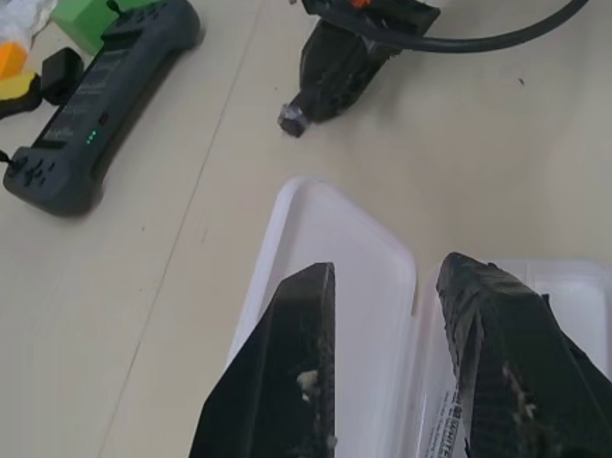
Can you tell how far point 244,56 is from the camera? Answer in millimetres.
466 mm

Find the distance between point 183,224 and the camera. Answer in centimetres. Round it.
40 cm

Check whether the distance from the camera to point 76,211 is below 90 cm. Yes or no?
yes

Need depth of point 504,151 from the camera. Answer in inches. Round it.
12 in

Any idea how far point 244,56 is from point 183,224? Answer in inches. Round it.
6 in

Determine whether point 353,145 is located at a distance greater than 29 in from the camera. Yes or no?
no

